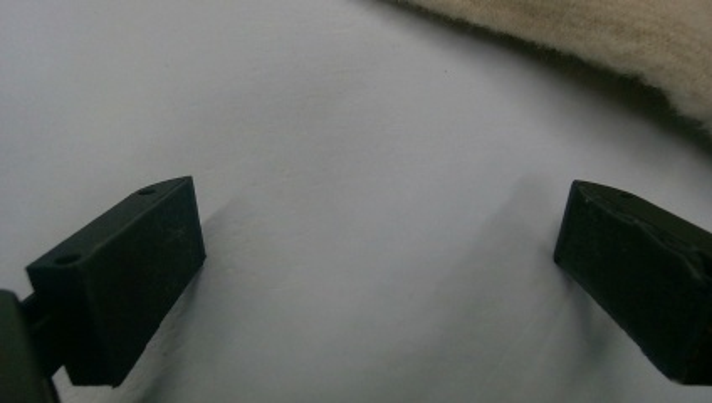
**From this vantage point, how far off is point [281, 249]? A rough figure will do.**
It's about 4 inches away.

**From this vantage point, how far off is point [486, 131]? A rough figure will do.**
It's about 4 inches away.

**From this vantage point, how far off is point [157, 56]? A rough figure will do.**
It's about 5 inches away.

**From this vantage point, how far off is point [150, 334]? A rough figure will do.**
It's about 3 inches away.

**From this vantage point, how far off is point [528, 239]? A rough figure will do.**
It's about 4 inches away.

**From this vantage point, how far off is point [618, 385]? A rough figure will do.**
It's about 3 inches away.

